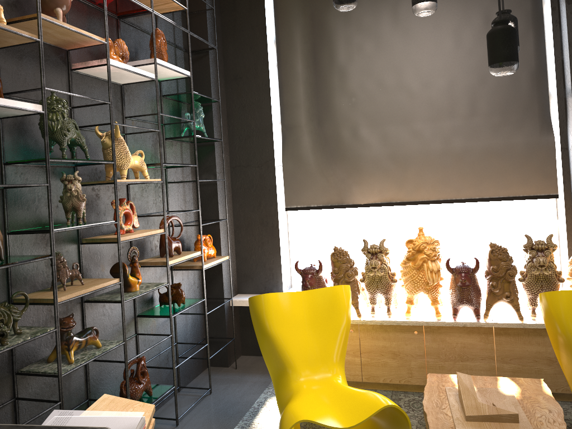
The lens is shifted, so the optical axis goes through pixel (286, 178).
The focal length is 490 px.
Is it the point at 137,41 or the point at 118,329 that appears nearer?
the point at 118,329

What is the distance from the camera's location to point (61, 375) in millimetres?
2295

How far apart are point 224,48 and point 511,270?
9.92ft

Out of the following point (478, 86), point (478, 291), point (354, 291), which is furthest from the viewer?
point (478, 86)

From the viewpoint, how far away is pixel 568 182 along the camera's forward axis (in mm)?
3729

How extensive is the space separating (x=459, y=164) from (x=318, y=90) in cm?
133

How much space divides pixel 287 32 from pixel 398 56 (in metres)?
1.00

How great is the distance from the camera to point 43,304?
232cm

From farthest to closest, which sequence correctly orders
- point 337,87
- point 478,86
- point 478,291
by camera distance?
point 337,87, point 478,86, point 478,291

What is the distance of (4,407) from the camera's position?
2.31 metres

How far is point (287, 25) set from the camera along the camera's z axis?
437 cm

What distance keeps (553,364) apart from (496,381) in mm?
613

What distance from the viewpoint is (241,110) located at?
4.51 meters

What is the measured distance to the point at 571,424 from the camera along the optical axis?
9.63 ft

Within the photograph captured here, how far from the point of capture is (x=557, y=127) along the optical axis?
3791 millimetres

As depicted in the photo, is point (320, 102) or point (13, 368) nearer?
point (13, 368)

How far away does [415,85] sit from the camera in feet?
13.3

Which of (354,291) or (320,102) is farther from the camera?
(320,102)

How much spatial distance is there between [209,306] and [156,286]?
1.24 m

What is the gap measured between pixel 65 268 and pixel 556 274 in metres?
2.98

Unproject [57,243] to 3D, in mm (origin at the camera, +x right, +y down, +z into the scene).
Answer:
(-1245, 351, 2689)

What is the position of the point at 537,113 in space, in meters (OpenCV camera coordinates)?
(1.93, -0.50, 3.79)

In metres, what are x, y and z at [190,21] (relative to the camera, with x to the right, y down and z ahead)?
(-0.83, -1.37, 4.32)
